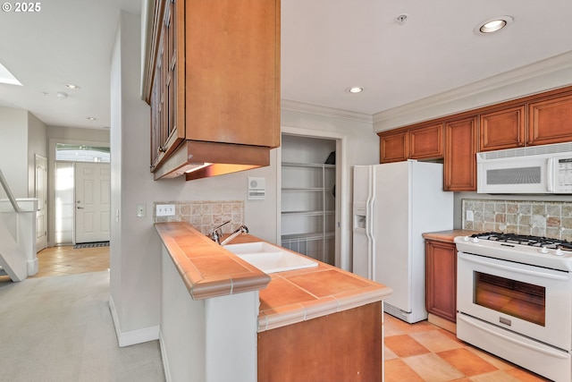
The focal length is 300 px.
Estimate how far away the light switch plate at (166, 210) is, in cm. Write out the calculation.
Endpoints: (155, 210), (175, 210)
Actual span ~ 17.4 cm
Apparent span = 175 - 155 = 20 px
Distance from the camera = focal length * actual span / apparent span = 300 * 17.4 / 20 = 261.0 cm
